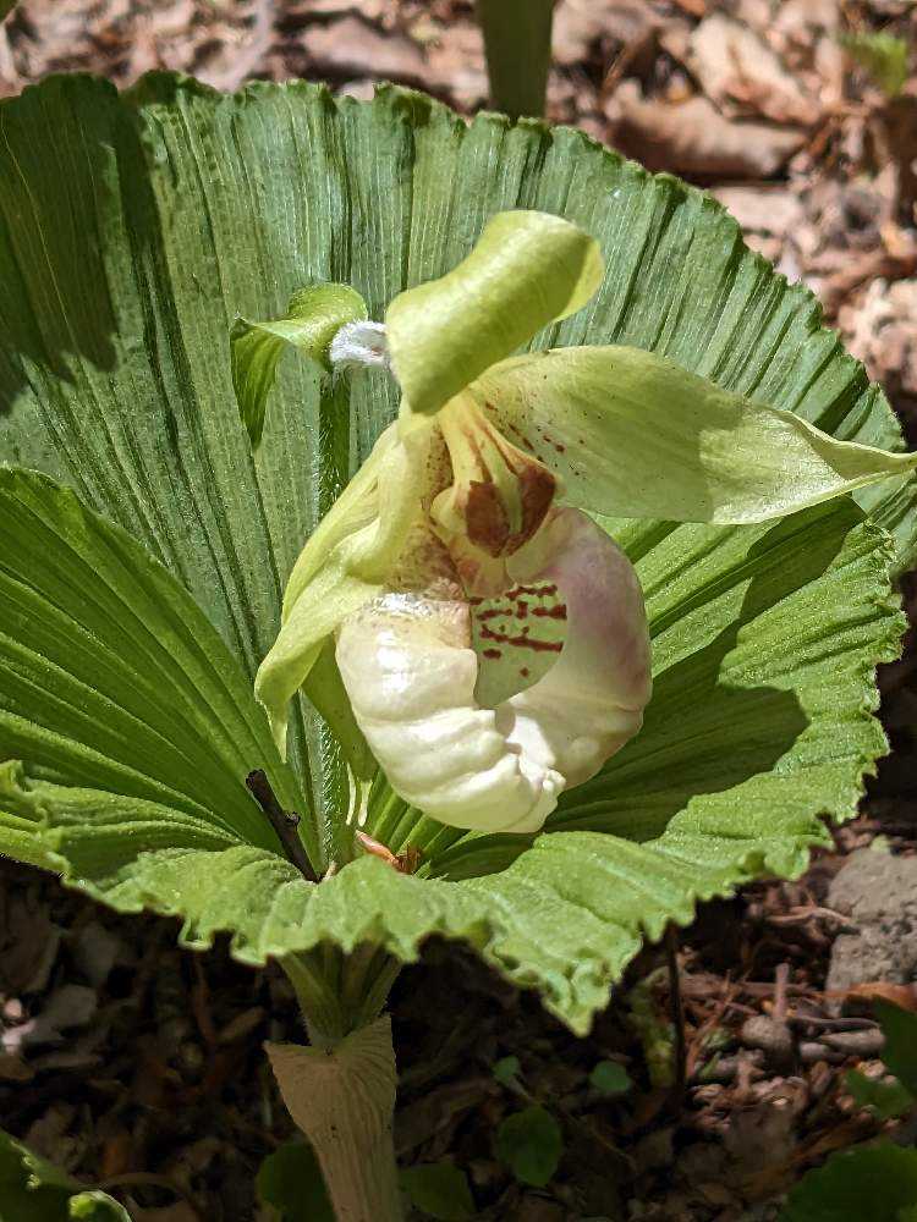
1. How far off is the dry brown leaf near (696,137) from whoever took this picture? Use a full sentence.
From where the picture was taken, the dry brown leaf near (696,137) is about 573 millimeters away.
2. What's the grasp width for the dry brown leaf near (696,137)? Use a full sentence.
From the image, the width of the dry brown leaf near (696,137) is estimated at 21 millimeters.
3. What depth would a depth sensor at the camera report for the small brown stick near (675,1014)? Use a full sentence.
The small brown stick near (675,1014) has a depth from the camera of 384 millimeters.
